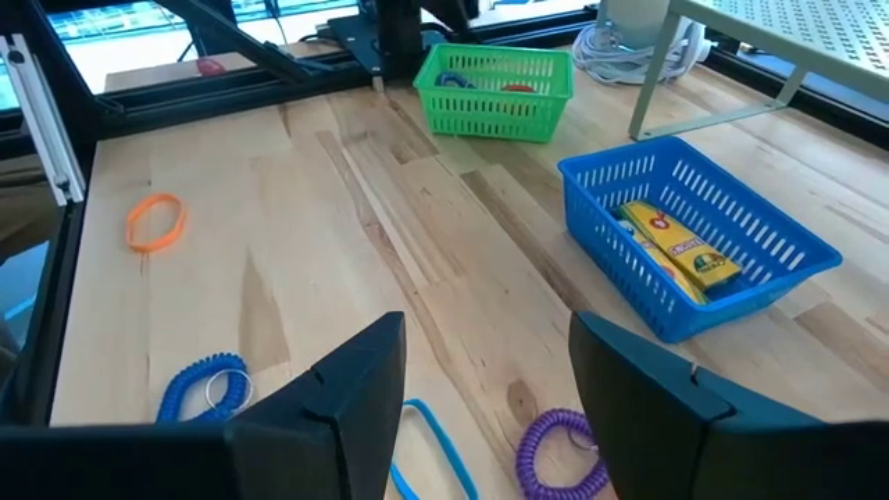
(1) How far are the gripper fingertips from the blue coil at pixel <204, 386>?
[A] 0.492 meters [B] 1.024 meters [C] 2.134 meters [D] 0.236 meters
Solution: [D] 0.236 meters
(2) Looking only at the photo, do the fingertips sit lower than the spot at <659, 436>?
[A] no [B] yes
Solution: [A] no
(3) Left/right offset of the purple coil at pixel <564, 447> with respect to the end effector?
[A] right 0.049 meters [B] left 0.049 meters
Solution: [A] right 0.049 meters
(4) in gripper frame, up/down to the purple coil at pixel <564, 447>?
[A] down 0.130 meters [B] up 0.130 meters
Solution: [A] down 0.130 meters
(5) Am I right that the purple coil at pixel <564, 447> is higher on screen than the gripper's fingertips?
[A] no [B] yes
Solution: [A] no
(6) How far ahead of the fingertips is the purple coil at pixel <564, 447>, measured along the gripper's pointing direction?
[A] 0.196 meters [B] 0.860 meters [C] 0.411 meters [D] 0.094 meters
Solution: [D] 0.094 meters
